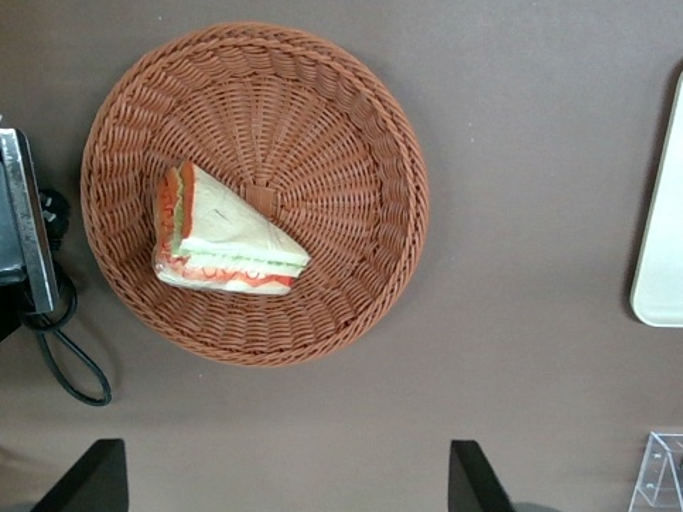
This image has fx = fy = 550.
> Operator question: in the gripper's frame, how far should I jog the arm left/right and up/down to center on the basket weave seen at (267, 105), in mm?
You'd move 42 mm to the left and 142 mm up.
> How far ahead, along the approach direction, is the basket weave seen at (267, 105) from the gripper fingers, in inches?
Approx. 13.2 in.
